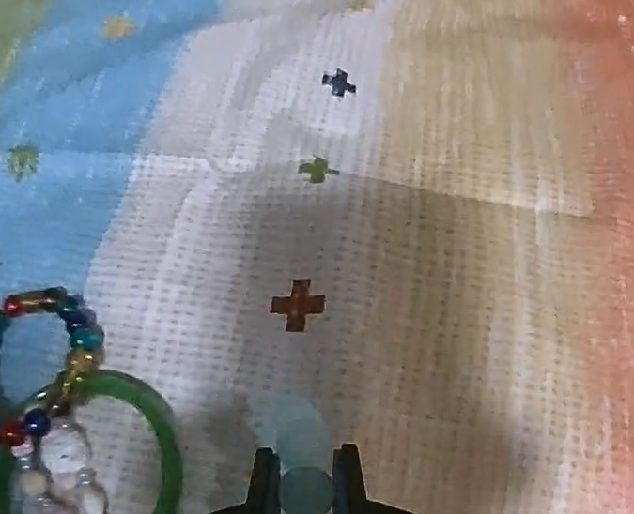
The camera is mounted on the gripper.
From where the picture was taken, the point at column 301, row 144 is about 0.243 metres away.
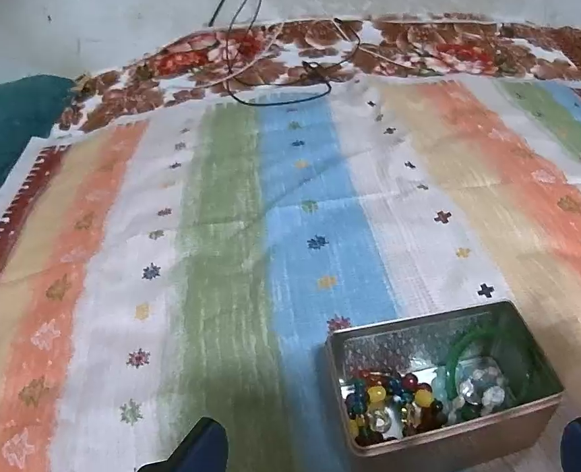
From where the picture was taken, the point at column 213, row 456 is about 0.099 metres away.
